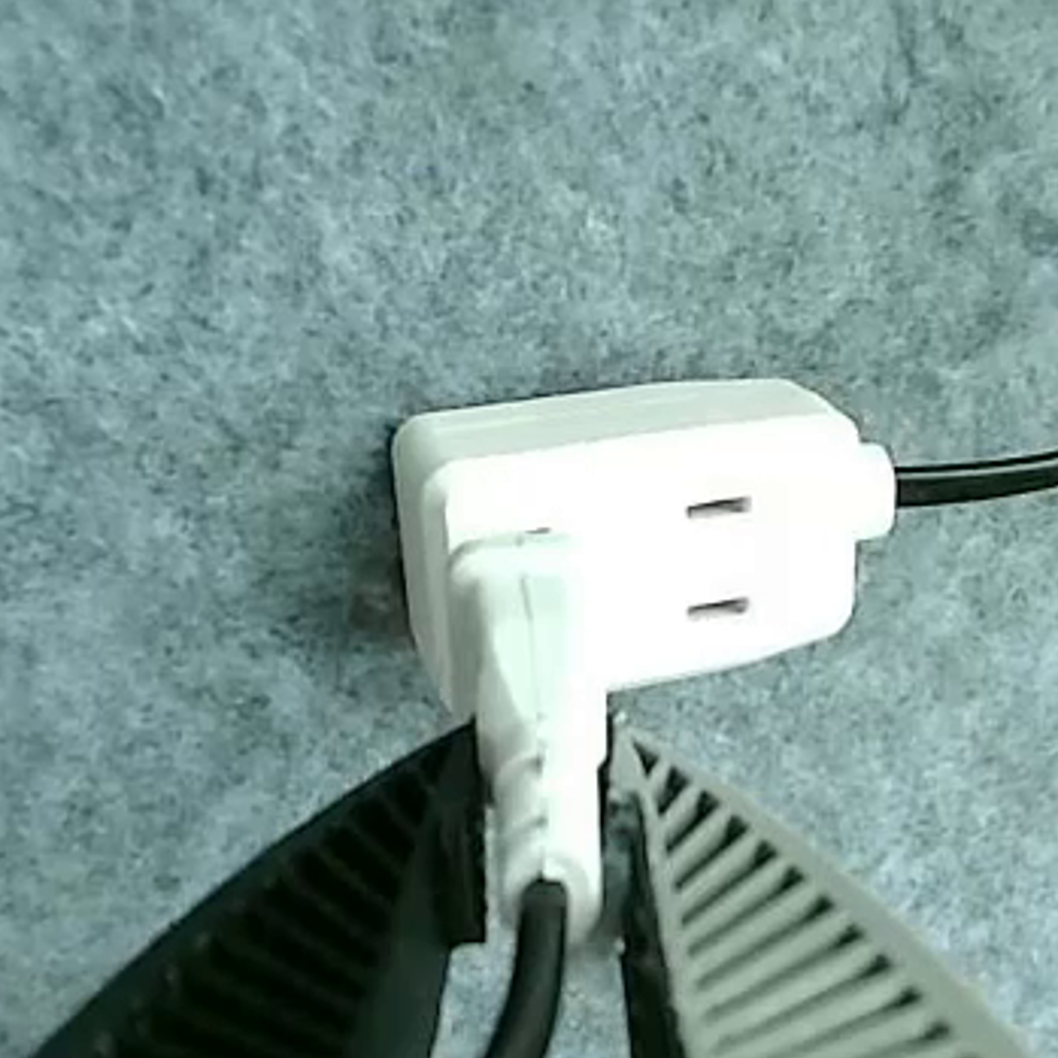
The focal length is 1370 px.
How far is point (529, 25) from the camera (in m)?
0.141
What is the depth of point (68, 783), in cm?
15.0
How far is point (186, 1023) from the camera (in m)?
0.091
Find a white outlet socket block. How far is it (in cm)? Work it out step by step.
Location: (716, 504)
Endpoints: (630, 389), (670, 677)
Size in pixels = √((670 - 630)² + (677 - 389)²) = 291 px
Physical size ≈ 3.3 cm
Distance from the camera = focal length · physical size / size in pixels = 1370 · 3.3 / 291 = 15.5 cm
